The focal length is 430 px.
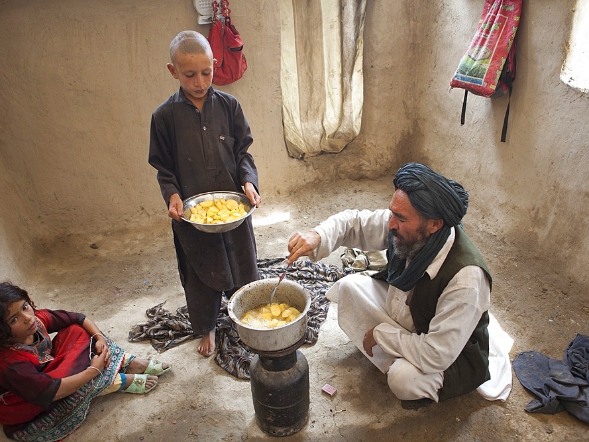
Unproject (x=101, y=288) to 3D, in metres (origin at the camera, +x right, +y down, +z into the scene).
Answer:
(-1.60, 0.56, 3.53)

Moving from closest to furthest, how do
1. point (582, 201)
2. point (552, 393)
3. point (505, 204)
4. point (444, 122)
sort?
point (552, 393)
point (582, 201)
point (505, 204)
point (444, 122)

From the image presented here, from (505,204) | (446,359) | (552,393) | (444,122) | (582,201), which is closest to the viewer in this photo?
(446,359)

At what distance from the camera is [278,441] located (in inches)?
88.2

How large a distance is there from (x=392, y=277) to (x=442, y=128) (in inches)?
100

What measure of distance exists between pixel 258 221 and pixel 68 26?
2.35m

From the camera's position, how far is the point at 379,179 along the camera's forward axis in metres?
5.09

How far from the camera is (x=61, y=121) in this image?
3698mm

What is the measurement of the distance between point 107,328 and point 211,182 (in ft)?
4.77

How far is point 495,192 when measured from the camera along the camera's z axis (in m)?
3.69

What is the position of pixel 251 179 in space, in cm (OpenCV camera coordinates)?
(-26, -24, 254)

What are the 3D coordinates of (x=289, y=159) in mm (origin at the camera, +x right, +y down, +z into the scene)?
(-58, -675, 4687)

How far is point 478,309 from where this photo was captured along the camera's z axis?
199 cm

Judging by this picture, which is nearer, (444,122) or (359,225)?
(359,225)

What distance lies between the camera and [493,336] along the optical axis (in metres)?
2.59

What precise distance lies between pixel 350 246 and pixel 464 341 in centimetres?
82

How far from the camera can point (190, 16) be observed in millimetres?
3691

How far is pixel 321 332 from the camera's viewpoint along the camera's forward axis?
2.94m

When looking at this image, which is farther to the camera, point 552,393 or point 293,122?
point 293,122

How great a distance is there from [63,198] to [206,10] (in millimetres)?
2117

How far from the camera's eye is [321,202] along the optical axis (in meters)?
4.72

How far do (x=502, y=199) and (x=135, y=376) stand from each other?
3100mm

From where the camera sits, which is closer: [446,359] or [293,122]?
[446,359]
